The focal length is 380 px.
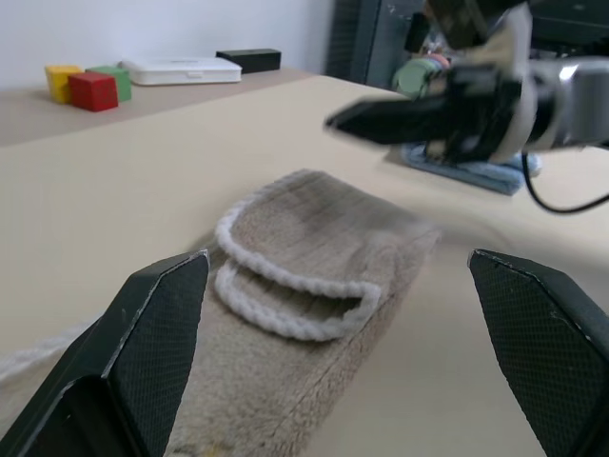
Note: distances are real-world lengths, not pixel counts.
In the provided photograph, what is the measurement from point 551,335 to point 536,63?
236mm

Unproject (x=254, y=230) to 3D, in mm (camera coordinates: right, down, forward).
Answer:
(-34, 0, 252)

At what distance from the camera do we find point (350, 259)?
24.6cm

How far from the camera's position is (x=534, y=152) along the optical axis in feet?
0.850

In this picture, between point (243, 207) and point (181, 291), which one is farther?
point (243, 207)

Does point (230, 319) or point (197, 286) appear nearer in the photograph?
point (197, 286)

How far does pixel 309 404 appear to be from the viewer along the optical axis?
16.3 centimetres

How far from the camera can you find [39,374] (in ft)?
0.526

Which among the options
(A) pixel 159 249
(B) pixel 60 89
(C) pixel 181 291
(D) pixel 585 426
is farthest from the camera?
(B) pixel 60 89

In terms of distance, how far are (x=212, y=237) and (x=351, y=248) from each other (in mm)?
96

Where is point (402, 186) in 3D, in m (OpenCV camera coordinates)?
(0.101, -0.047, 0.389)

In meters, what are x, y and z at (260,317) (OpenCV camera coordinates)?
(-0.023, 0.044, 0.191)

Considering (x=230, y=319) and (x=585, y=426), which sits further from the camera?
(x=230, y=319)

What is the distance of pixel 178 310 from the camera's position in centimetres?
8.0

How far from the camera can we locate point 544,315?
0.070 m

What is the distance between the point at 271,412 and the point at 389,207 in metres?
0.204

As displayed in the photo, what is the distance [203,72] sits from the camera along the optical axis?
0.653m

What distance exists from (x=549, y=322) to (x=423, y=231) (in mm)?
232

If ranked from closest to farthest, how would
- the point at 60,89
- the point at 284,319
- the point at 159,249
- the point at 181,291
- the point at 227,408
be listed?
the point at 181,291 < the point at 227,408 < the point at 284,319 < the point at 159,249 < the point at 60,89

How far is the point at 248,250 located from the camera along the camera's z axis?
0.232 m

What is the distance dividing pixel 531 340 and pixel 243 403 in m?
0.120

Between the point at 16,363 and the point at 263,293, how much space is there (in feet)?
0.381

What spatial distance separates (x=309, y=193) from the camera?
0.980 feet
